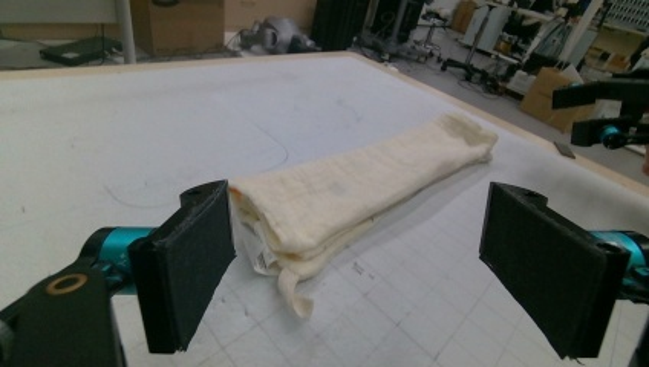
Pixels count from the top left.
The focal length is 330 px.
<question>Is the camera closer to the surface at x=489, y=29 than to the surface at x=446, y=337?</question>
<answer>No</answer>
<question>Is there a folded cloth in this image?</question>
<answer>Yes</answer>
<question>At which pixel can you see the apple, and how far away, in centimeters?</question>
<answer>Apple not visible</answer>
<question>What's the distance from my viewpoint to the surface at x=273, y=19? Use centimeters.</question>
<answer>Approximately 244.5 cm</answer>
